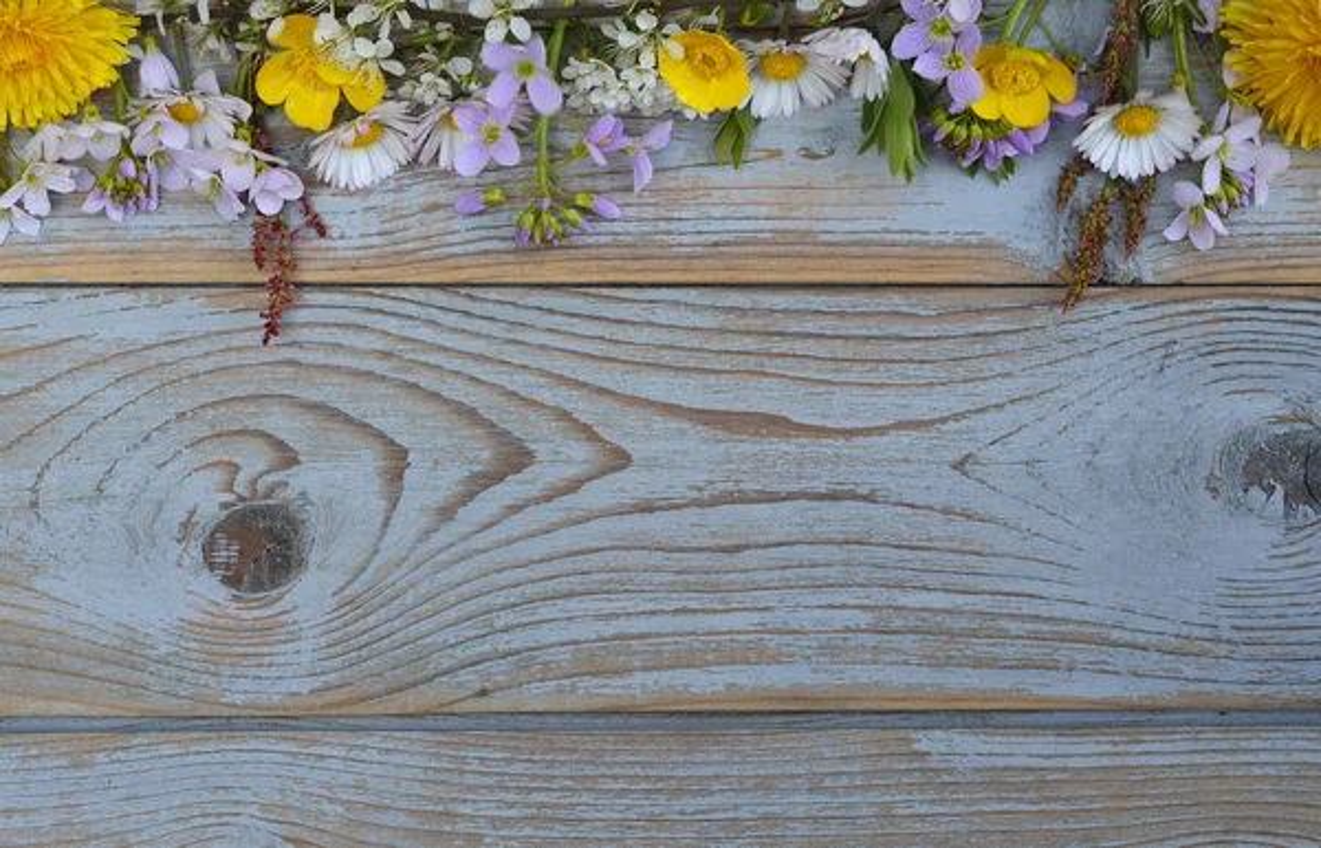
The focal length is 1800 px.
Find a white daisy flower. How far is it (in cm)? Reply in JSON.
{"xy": [1141, 135], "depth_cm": 34.1}
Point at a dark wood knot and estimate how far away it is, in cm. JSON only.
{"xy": [258, 549], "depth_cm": 35.3}
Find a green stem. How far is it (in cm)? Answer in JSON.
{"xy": [547, 117], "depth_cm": 34.1}
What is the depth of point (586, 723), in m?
0.357
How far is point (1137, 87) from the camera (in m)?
0.346
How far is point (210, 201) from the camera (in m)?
0.352
